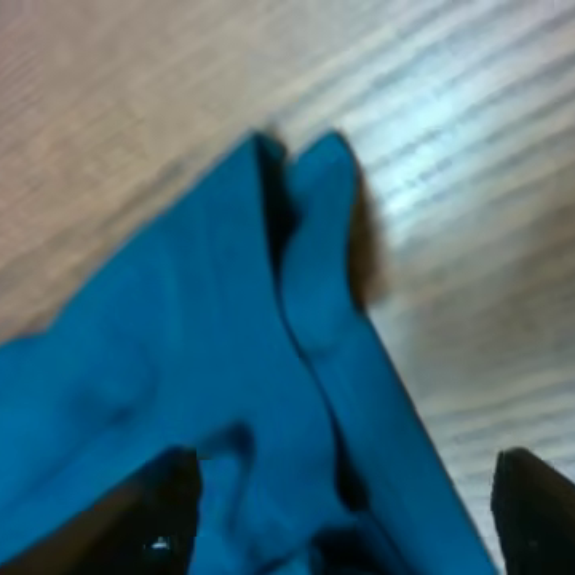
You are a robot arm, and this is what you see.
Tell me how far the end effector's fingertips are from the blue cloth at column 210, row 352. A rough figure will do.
12 cm.

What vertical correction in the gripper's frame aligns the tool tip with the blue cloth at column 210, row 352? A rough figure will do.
4 cm down.

